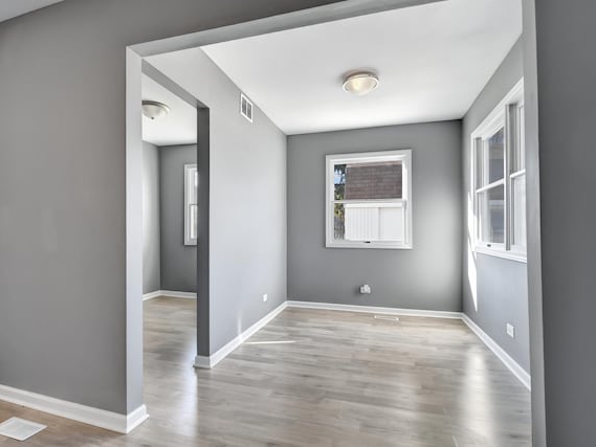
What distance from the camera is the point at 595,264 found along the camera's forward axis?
1.20 metres

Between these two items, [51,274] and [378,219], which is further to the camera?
[378,219]

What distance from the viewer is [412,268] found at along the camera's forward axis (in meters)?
4.85

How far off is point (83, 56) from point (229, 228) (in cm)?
180

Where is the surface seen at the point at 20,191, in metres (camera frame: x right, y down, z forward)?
(-1.92, -0.23, 2.23)

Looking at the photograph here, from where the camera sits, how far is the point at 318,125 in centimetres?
481

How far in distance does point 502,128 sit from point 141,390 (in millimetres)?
3862

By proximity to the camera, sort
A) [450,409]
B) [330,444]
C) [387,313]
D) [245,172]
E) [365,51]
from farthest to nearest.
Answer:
1. [387,313]
2. [245,172]
3. [365,51]
4. [450,409]
5. [330,444]

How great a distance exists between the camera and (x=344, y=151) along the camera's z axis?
5.09 metres

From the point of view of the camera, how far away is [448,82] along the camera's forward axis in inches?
138

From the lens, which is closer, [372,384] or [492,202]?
[372,384]

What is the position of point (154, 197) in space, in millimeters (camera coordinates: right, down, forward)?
(-2609, -477, 5954)

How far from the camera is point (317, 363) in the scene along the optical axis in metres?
3.01

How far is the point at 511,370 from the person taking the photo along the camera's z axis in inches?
116

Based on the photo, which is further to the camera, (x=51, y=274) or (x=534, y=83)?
(x=51, y=274)

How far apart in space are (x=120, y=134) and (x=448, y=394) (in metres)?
2.86

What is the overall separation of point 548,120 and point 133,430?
2579 millimetres

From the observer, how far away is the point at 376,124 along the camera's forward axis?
15.9ft

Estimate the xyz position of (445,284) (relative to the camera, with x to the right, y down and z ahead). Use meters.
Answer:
(2.04, 0.84, 4.74)

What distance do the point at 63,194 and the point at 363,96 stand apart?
123 inches

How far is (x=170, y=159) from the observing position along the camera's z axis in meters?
6.05

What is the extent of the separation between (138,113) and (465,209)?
13.5 ft

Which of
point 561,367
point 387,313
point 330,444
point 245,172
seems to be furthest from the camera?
point 387,313
